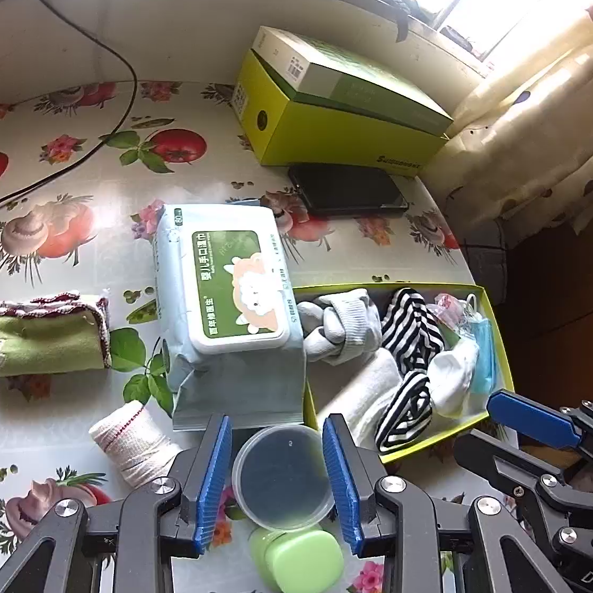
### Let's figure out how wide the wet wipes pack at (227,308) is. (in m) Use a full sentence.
The wet wipes pack at (227,308) has a width of 0.094 meters.

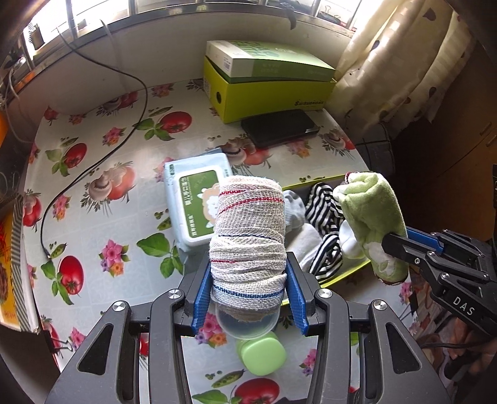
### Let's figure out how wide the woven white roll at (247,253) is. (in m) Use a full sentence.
The woven white roll at (247,253) has a width of 0.041 meters.

